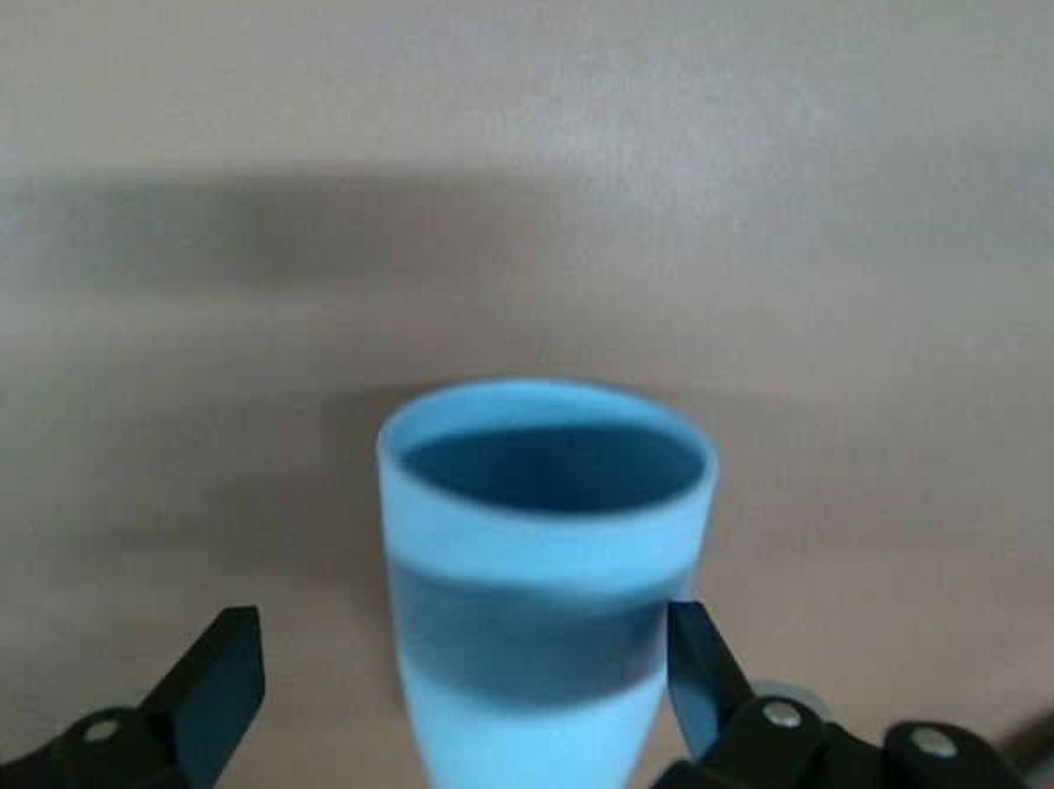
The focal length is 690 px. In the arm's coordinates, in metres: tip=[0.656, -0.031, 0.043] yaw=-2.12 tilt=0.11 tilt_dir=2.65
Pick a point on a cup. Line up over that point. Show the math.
Cup: pixel (535, 603)
Spot straight below the gripper: (465, 615)
Offset right in the image ≈ 0.016 m
Offset up in the image ≈ 0.016 m
Image right, in the arm's axes = (cos(yaw), sin(yaw)) = (cos(-2.12), sin(-2.12)) = (-0.522, -0.853)
Image up, in the arm's axes = (-sin(yaw), cos(yaw)) = (0.853, -0.522)
Move = offset right · image right + offset up · image up = 0.016 · (-0.522, -0.853) + 0.016 · (0.853, -0.522) = (0.005, -0.022) m
New position = tip + move = (0.656, -0.031) + (0.005, -0.022) = (0.661, -0.053) m
Length of the move = √(0.005² + (-0.022)²) = 0.023 m
Lined up already (within 0.02 m)? 0.023 ≥ 0.02, so no
